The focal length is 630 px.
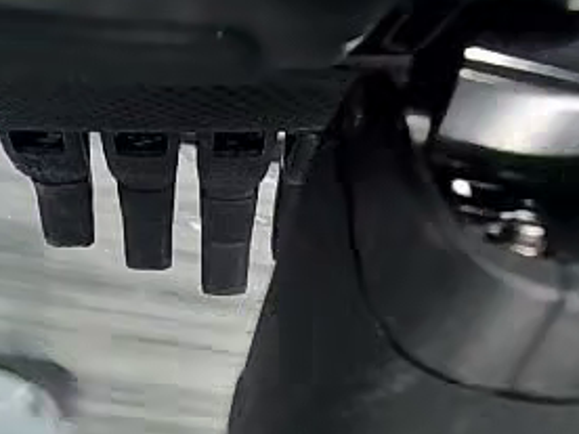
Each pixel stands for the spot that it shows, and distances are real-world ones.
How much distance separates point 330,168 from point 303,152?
5.7 centimetres

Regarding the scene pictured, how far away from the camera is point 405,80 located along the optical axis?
0.209ft

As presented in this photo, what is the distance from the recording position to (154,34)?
0.186ft

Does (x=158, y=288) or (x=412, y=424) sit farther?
(x=158, y=288)

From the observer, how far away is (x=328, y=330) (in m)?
0.065

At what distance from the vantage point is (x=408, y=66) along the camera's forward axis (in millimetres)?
64

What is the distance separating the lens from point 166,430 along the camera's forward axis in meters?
0.572

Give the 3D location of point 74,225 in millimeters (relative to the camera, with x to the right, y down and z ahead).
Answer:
(-57, 2, 163)

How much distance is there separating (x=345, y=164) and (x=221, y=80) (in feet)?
0.055

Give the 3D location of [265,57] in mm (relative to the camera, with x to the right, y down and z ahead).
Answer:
(-3, -16, 63)

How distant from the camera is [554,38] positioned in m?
0.059

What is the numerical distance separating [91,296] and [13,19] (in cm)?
55.8

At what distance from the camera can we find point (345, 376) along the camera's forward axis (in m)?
0.065

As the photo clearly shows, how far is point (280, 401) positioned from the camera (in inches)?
2.92

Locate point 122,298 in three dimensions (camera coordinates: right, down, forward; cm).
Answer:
(-16.0, 7.8, 58.6)

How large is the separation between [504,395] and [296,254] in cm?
2.4

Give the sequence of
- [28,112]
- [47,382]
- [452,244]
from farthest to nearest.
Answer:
[47,382] > [28,112] > [452,244]

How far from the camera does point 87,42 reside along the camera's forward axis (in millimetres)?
56

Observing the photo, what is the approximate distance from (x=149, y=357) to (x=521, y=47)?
1.853 feet

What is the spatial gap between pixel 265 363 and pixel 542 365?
0.105 feet

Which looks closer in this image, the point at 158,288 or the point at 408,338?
the point at 408,338

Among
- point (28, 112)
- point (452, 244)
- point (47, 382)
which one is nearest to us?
point (452, 244)

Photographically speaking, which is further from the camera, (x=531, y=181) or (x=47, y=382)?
(x=47, y=382)
